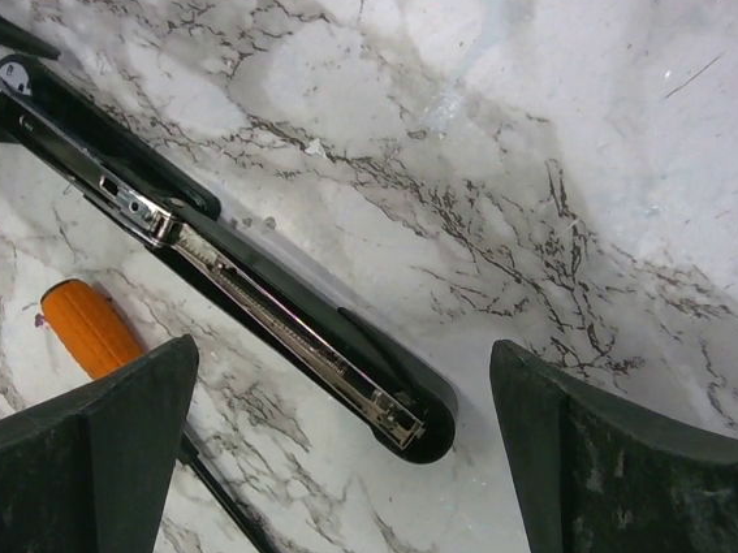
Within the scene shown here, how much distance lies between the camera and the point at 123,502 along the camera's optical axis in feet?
0.337

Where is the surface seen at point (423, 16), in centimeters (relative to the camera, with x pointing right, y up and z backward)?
(2.1, 9.9, -19.5)

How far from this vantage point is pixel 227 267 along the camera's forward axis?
203 millimetres

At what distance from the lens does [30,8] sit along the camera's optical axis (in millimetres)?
260

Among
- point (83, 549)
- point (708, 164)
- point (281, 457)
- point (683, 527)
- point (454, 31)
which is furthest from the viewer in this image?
point (281, 457)

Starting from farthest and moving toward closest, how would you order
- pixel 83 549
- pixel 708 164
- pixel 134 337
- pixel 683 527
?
pixel 134 337
pixel 708 164
pixel 83 549
pixel 683 527

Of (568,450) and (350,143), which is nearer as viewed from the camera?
(568,450)

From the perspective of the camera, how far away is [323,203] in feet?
0.703

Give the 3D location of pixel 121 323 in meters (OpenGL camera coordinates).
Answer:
(-0.122, -0.023, -0.248)

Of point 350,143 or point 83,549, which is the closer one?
point 83,549

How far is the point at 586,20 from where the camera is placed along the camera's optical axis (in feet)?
0.579

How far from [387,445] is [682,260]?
12.1 centimetres

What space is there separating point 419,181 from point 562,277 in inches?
2.54

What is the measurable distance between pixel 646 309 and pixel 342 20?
15.9cm

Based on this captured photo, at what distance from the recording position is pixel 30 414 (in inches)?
3.63

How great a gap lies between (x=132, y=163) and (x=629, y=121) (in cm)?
20.1

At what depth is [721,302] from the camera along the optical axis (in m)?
0.169

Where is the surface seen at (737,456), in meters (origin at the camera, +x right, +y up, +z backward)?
(0.047, -0.023, -0.065)

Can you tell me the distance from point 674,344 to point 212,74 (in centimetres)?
21.5

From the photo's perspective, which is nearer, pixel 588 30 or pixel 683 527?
pixel 683 527

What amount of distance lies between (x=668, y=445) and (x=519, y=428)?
0.051m

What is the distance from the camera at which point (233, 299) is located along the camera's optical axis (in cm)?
20.3

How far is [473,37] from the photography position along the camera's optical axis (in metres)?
0.189
